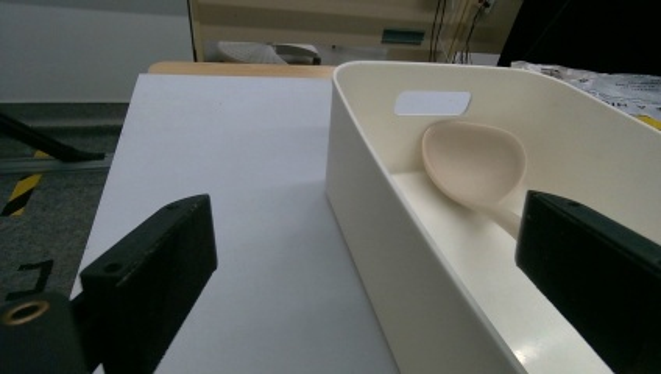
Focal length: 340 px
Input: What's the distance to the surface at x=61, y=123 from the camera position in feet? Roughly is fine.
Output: 4 feet
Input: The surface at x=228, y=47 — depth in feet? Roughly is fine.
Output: 6 feet
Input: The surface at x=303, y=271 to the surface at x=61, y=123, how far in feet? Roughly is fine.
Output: 5 feet
